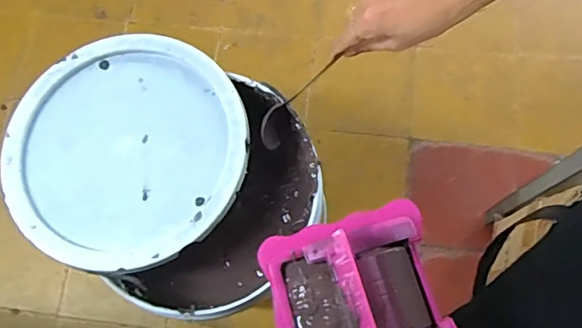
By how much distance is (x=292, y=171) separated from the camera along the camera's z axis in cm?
71.8

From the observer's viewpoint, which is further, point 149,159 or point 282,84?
point 282,84

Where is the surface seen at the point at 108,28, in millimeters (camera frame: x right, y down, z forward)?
(-375, -279, 1093)

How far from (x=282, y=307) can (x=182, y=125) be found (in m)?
0.378

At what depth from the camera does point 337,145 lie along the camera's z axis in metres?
1.010

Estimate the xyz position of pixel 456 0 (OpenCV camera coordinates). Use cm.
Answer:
(14.8, -14.6, 47.1)

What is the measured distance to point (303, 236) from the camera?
34.3cm

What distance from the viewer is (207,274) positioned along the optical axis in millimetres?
700

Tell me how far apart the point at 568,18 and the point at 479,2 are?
2.444ft

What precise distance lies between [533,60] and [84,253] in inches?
35.13

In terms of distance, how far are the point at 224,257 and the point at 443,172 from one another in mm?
476

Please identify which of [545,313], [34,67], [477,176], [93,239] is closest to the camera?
[545,313]

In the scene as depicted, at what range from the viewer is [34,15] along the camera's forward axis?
1.098 m

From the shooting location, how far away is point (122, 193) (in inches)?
25.04

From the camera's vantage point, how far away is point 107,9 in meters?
1.098

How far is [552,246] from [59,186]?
21.11 inches

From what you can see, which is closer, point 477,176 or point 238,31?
point 477,176

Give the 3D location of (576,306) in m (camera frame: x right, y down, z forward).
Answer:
(0.218, 0.108, 0.403)

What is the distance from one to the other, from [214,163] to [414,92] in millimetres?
539

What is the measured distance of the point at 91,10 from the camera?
1098 mm

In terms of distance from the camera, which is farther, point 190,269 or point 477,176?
point 477,176

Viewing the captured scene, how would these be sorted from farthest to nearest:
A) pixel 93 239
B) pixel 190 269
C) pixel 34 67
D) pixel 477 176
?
pixel 34 67
pixel 477 176
pixel 190 269
pixel 93 239

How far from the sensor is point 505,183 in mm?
962
